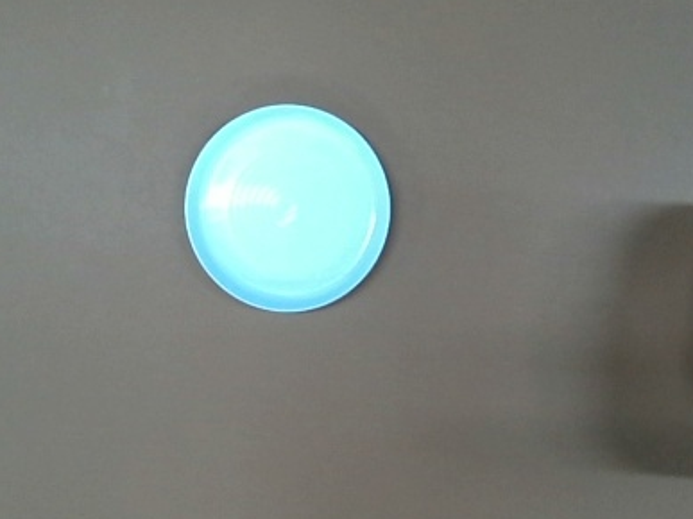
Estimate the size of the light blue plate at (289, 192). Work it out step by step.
Actual span ≈ 18.5 cm
Edge pixels: (287, 106), (287, 312)
Apparent span = 312 − 106 = 206 px
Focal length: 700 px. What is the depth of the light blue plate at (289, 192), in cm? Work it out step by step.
Depth = focal length × actual span ÷ apparent span = 700 × 18.5 ÷ 206 = 62.9 cm
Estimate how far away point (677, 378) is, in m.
0.654
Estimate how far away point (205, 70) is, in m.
0.631
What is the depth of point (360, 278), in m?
0.636
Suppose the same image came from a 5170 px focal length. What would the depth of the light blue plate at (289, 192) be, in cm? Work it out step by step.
Depth = focal length × actual span ÷ apparent span = 5170 × 18.5 ÷ 206 = 464.3 cm
